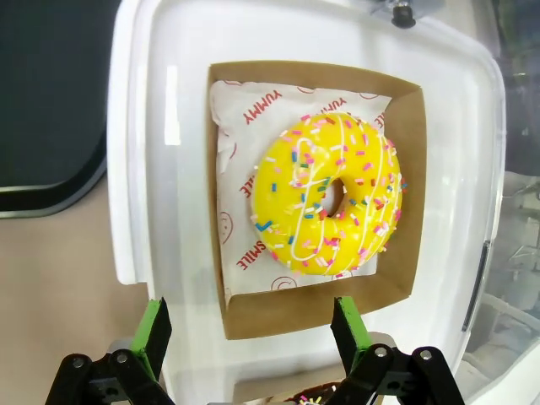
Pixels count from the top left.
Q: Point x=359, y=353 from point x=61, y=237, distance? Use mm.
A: That's roughly 172 mm.
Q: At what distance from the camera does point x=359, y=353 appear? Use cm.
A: Roughly 10.6 cm from the viewpoint.
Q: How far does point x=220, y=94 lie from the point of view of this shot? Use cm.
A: The depth is 15.3 cm.
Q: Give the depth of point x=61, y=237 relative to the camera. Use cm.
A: 15.3 cm.
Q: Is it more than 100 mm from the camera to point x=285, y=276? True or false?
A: True.
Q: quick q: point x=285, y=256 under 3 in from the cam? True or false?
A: False.
